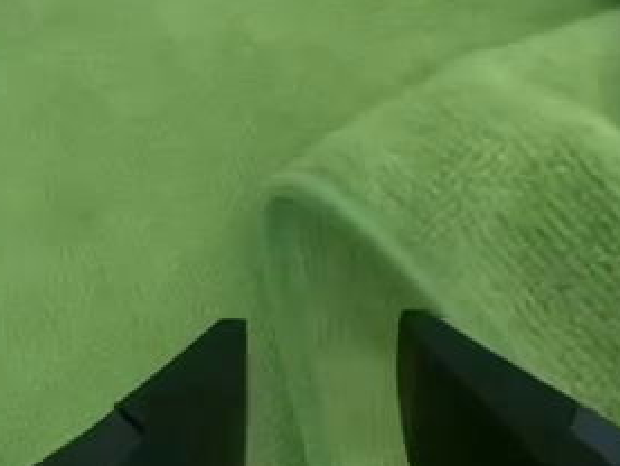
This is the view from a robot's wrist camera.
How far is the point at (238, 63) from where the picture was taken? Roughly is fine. Approximately 15 centimetres.
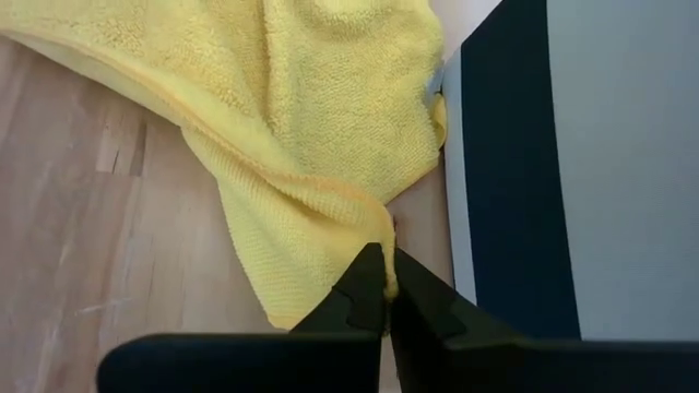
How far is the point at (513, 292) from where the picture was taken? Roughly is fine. Approximately 17 centimetres.
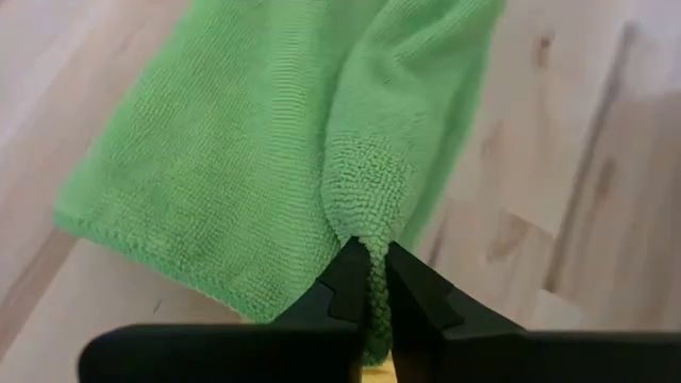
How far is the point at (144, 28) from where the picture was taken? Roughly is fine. Approximately 16 centimetres.
